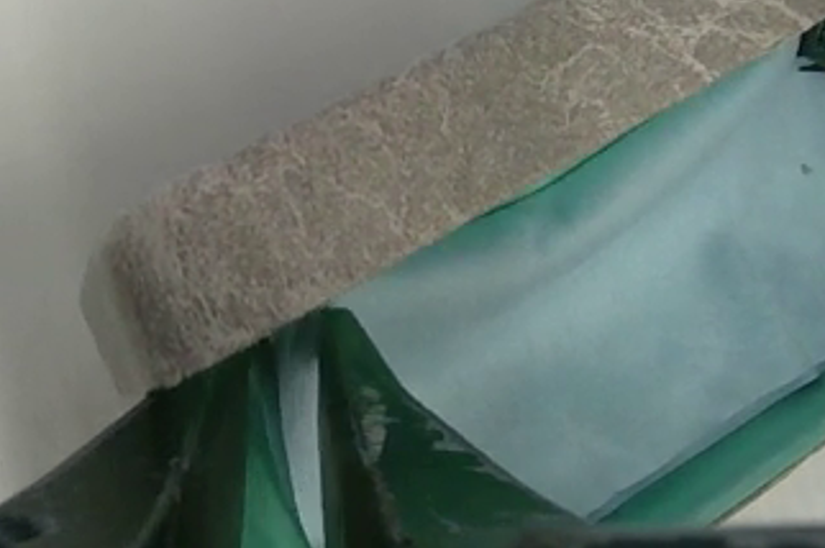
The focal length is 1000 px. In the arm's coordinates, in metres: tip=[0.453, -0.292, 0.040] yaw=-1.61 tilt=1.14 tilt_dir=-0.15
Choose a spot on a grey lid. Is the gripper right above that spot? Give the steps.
Grey lid: at (254, 241)
Spot straight below the gripper: (279, 331)
Gap right in the picture ≈ -0.015 m
Gap up in the picture ≈ 0.001 m
Picture right, in the arm's axes = (cos(yaw), sin(yaw)) = (cos(-1.61), sin(-1.61)) = (-0.039, -0.999)
Picture up, in the arm's axes = (-sin(yaw), cos(yaw)) = (0.999, -0.039)
Move = gap right · picture right + gap up · picture up = -0.015 · (-0.039, -0.999) + 0.001 · (0.999, -0.039) = (0.002, 0.015) m
Goal = tip + move = (0.453, -0.292) + (0.002, 0.015) = (0.455, -0.277) m
Distance to move = √(0.002² + 0.015²) = 0.015 m
Lined up (within 0.02 m)? 0.015 < 0.02, so yes
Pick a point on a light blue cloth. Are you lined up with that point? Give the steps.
Light blue cloth: at (600, 326)
Spot straight below the gripper: (279, 331)
Gap right in the picture ≈ 0.062 m
Gap up in the picture ≈ 0.004 m
Picture right, in the arm's axes = (cos(yaw), sin(yaw)) = (cos(-1.61), sin(-1.61)) = (-0.039, -0.999)
Picture up, in the arm's axes = (-sin(yaw), cos(yaw)) = (0.999, -0.039)
Move = gap right · picture right + gap up · picture up = 0.062 · (-0.039, -0.999) + 0.004 · (0.999, -0.039) = (0.002, -0.062) m
Goal = tip + move = (0.453, -0.292) + (0.002, -0.062) = (0.455, -0.354) m
Distance to move = √(0.002² + (-0.062)²) = 0.062 m
Lined up (within 0.02 m)? 0.062 ≥ 0.02, so no
